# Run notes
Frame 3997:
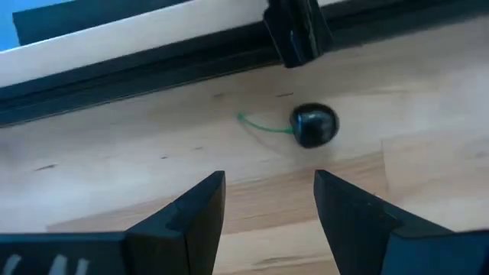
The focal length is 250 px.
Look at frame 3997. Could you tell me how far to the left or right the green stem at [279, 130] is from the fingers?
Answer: 7 mm to the right
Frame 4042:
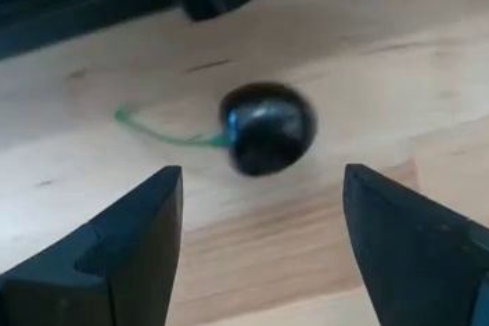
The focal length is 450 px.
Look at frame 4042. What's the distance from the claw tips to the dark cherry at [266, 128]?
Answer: approx. 14 mm
